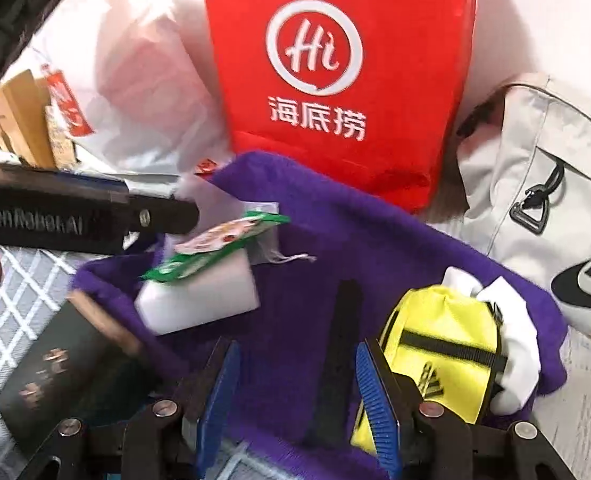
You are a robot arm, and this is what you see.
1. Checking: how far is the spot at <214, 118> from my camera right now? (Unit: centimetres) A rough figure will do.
Its depth is about 36 cm.
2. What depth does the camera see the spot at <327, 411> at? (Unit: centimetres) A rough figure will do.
Roughly 19 cm from the viewpoint.
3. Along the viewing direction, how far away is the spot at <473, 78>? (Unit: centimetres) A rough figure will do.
I'd estimate 28 cm.
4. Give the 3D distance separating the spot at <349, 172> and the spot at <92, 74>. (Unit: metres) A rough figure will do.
My estimate is 0.27 m.
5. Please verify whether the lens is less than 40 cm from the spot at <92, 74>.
Yes
